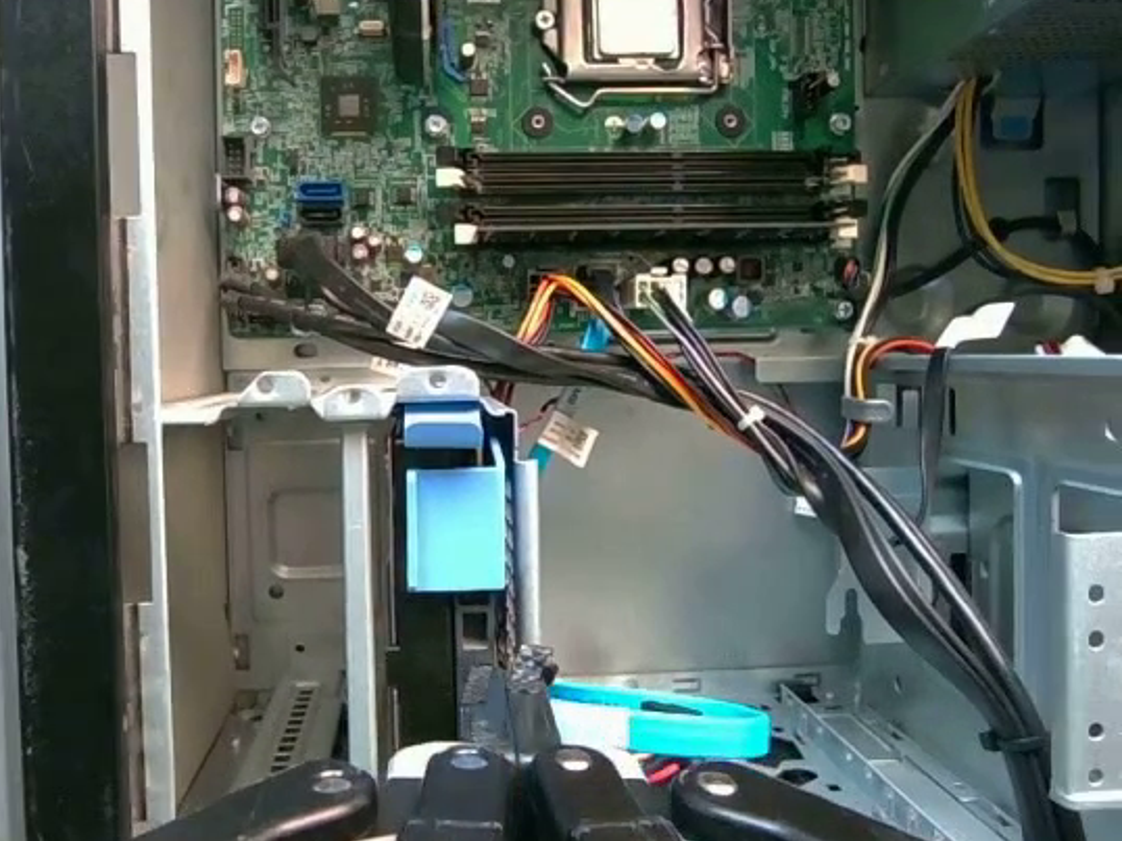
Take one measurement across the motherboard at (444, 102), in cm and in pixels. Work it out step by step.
True size ≈ 24.3 cm
Endpoints: (222, 102), (854, 102)
Apparent size = 854 − 222 = 632 px
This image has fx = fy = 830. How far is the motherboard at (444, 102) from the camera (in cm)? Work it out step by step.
Depth = focal length × true size ÷ apparent size = 830 × 24.3 ÷ 632 = 31.9 cm
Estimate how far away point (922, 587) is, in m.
0.232
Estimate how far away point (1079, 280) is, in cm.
27.8
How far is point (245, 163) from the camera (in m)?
0.307
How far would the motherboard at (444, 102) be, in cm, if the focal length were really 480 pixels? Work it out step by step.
Depth = focal length × true size ÷ apparent size = 480 × 24.3 ÷ 632 = 18.5 cm
